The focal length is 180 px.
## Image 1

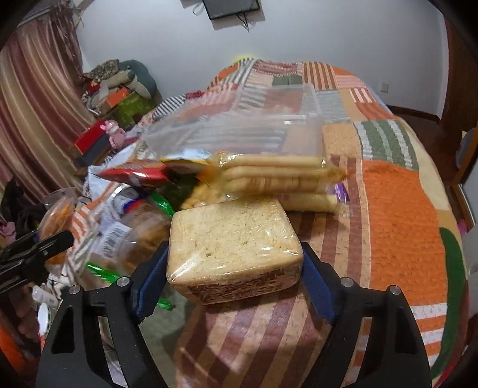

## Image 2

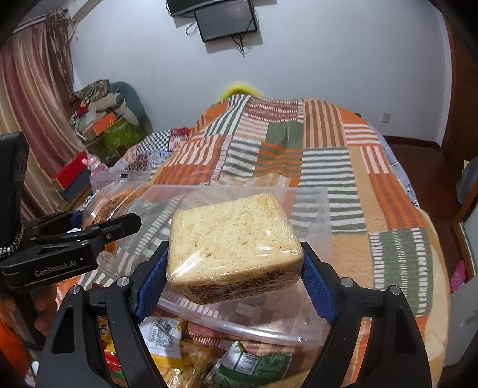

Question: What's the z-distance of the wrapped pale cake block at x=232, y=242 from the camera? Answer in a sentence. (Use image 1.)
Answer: That's 98 mm.

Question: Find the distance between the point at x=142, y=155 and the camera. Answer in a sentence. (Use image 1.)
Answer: The depth is 350 mm.

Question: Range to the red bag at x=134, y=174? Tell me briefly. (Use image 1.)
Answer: Looks like 165 mm.

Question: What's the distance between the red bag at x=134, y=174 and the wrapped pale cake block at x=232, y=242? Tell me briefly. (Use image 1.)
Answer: About 128 mm, straight-line.

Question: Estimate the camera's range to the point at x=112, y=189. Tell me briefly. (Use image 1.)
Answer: Estimated at 316 mm.

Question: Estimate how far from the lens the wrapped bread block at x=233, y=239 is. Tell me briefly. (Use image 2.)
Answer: 99 mm or so.

